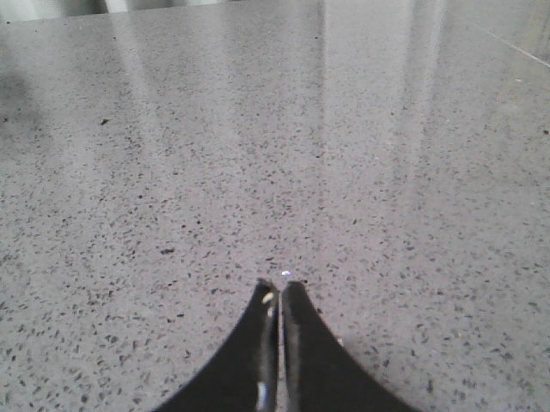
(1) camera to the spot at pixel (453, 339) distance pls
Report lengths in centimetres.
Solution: 14.9
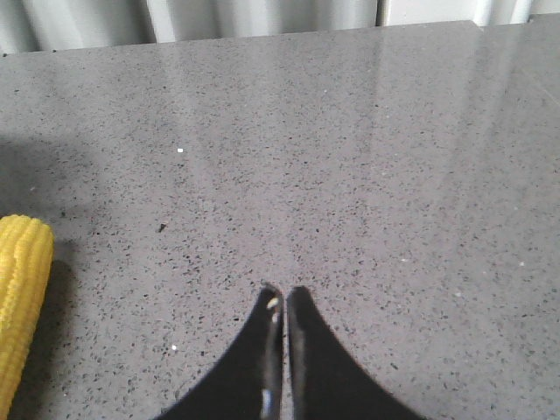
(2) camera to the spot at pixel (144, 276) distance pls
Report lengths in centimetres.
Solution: 27.1
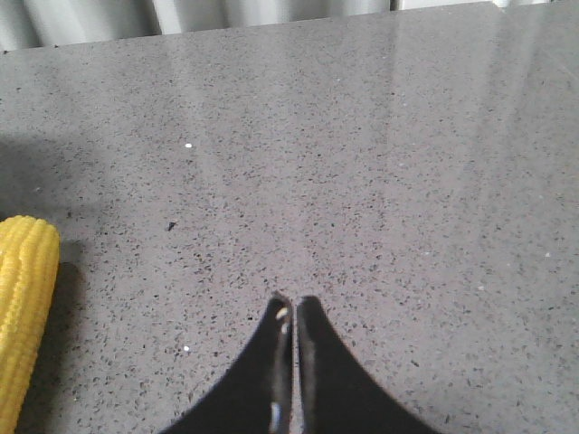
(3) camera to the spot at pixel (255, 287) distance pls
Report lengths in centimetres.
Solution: 26.0
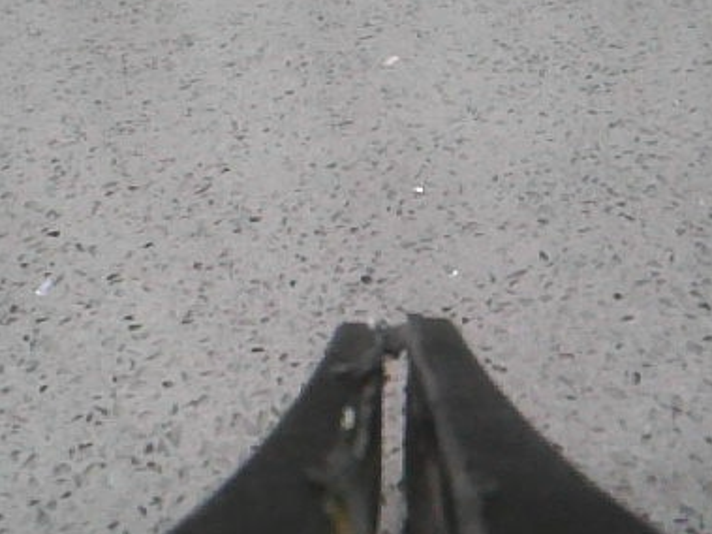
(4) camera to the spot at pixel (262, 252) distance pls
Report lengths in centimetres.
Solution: 20.8
